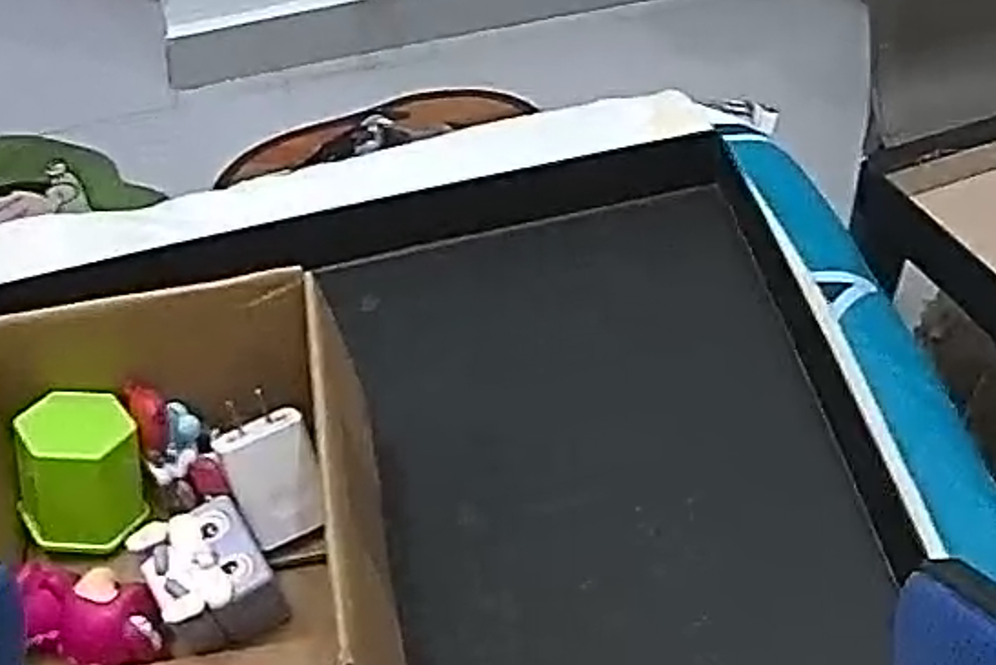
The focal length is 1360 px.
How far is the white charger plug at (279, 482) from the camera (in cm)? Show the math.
Real size ≈ 5.3 cm
Endpoints: (252, 421), (304, 538)
Size in the image = √((304 - 252)² + (538 - 421)²) = 128 px
Distance from the camera = focal length × real size / size in the image = 1360 × 5.3 / 128 = 56.3 cm
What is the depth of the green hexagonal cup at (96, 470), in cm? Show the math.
Real size ≈ 5.3 cm
Endpoints: (18, 479), (143, 466)
Size in the image = √((143 - 18)² + (479 - 466)²) = 126 px
Distance from the camera = focal length × real size / size in the image = 1360 × 5.3 / 126 = 57.2 cm
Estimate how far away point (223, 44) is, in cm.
173.7
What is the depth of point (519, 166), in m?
0.748
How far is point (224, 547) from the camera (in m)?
0.508
